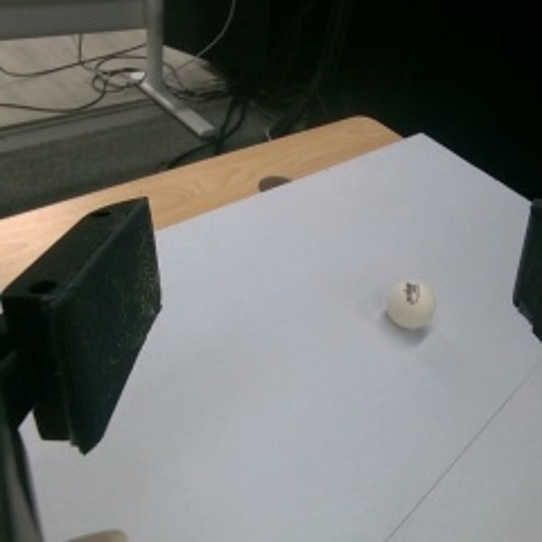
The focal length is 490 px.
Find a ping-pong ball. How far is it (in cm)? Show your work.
Position in the image: (412, 301)
Endpoints: (387, 304), (434, 304)
Size in pixels = 434 - 387 = 47 px
Real size: about 3.7 cm
Distance = focal length * real size / size in pixels = 490 * 3.7 / 47 = 38.6 cm
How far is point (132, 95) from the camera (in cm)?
200.8
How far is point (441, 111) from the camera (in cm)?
143.1
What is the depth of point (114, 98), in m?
1.97
